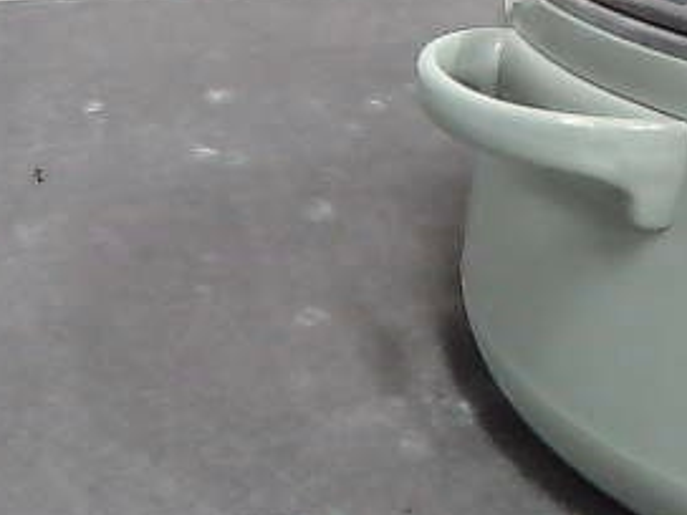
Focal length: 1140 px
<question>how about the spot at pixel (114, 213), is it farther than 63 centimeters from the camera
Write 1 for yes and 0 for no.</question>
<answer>0</answer>
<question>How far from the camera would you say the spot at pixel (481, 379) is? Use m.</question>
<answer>0.374 meters</answer>
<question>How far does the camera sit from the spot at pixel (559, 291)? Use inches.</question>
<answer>11.3 inches</answer>
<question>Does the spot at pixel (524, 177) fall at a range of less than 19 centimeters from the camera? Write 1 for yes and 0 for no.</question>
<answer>0</answer>
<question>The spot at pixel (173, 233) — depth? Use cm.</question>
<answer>46.2 centimeters</answer>
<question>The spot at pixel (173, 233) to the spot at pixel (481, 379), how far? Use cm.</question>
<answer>15.2 centimeters</answer>
